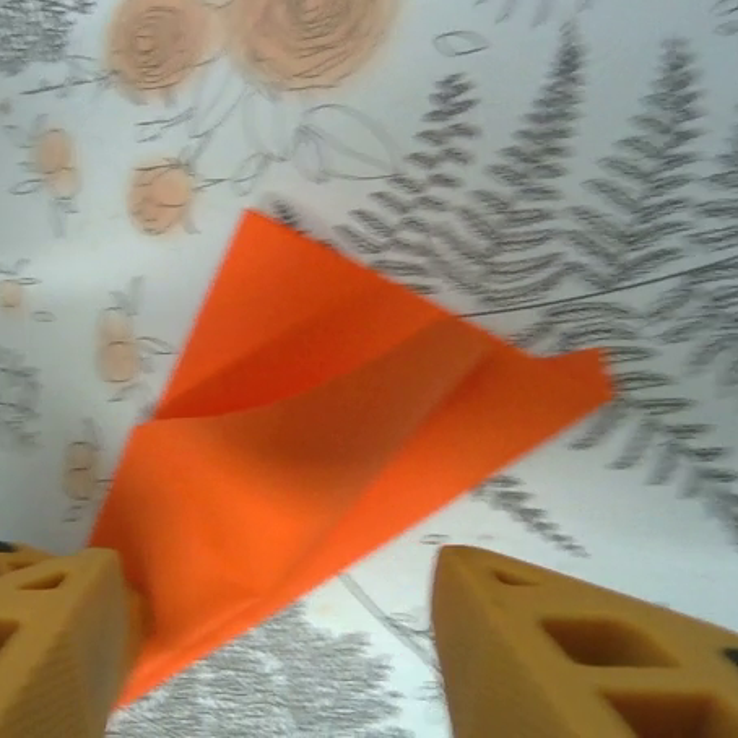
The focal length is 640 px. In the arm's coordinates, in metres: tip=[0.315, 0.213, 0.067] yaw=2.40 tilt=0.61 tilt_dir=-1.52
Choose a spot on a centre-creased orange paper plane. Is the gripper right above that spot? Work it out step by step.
Centre-creased orange paper plane: pixel (332, 405)
Where the gripper would land: (379, 495)
Error right in the picture: about -0.010 m
Error up in the picture: about 0.020 m
Picture right, in the arm's axes = (cos(yaw), sin(yaw)) = (cos(2.40), sin(2.40)) = (-0.737, 0.675)
Picture up, in the arm's axes = (-sin(yaw), cos(yaw)) = (-0.675, -0.737)
Move = error right * picture right + error up * picture up = -0.010 * (-0.737, 0.675) + 0.020 * (-0.675, -0.737) = (-0.006, -0.021) m
New position = tip + move = (0.315, 0.213) + (-0.006, -0.021) = (0.309, 0.192) m
Length of the move = sqrt((-0.006)^2 + (-0.021)^2) = 0.022 m
Lined up (within 0.02 m)? 0.022 >= 0.02, so no
